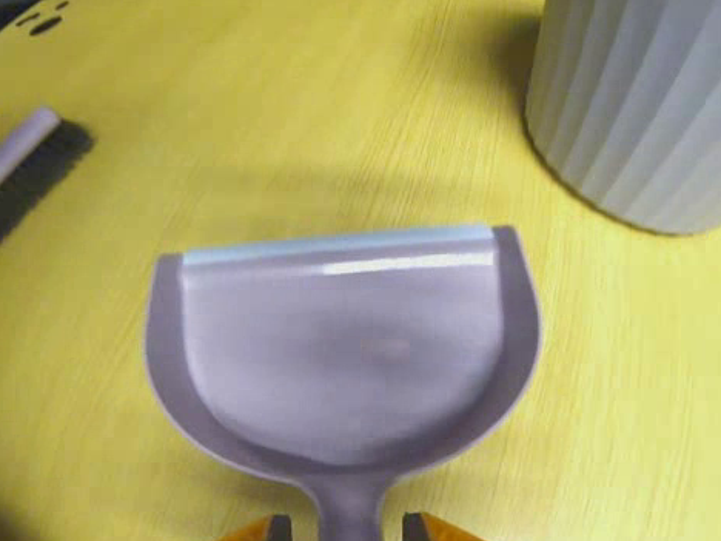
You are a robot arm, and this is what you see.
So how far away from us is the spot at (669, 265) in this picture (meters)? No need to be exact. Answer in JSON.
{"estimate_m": 0.28}
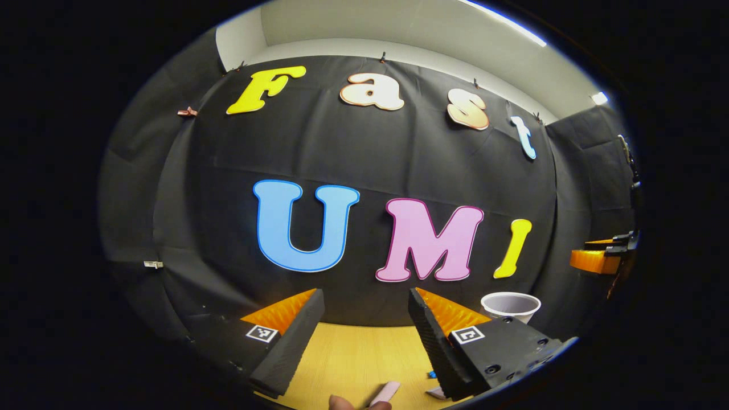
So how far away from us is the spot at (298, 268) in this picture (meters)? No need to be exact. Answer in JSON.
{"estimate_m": 0.49}
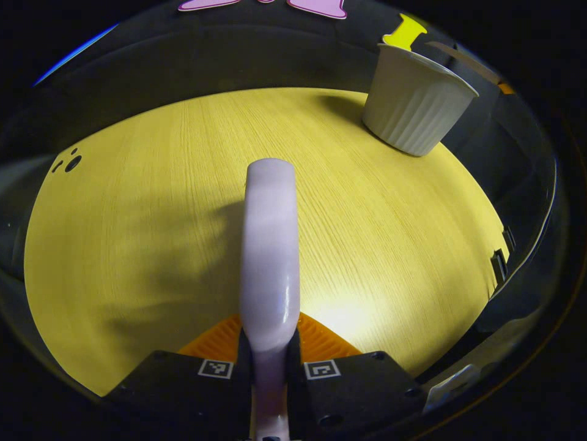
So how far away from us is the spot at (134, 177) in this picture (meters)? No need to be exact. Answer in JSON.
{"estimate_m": 0.18}
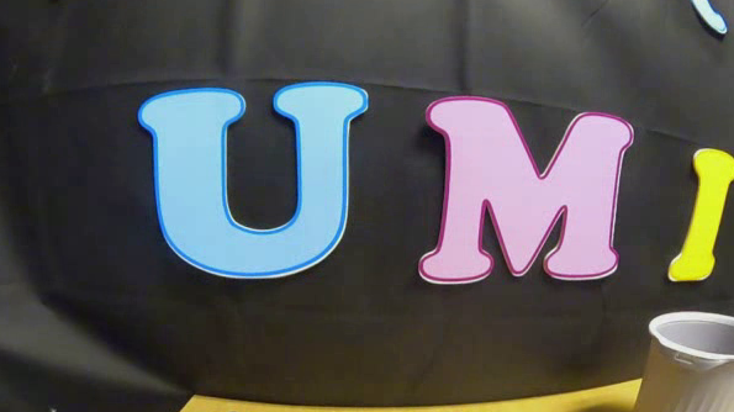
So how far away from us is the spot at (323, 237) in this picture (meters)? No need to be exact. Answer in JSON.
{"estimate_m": 0.51}
